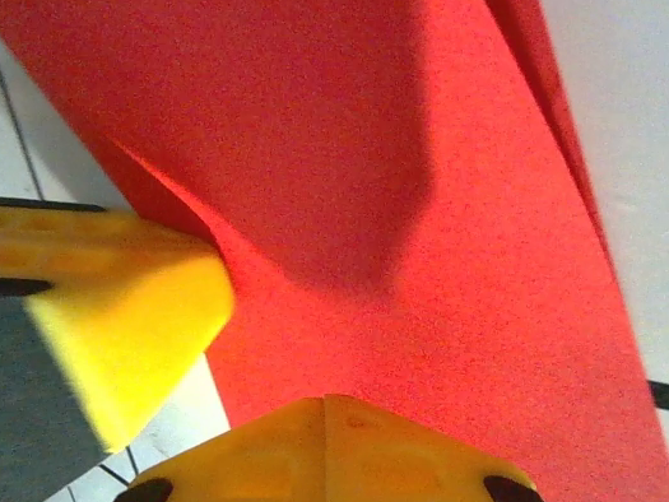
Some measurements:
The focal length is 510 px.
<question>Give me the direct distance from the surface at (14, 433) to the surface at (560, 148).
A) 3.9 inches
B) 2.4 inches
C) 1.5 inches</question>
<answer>A</answer>
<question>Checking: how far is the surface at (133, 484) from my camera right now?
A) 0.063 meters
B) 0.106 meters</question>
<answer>A</answer>
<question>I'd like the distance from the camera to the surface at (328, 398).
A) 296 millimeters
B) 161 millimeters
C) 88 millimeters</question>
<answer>C</answer>
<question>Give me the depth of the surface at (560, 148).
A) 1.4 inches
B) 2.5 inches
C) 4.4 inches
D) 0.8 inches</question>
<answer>B</answer>
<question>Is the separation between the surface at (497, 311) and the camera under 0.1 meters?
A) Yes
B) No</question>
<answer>A</answer>
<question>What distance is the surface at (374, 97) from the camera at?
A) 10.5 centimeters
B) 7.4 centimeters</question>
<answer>B</answer>
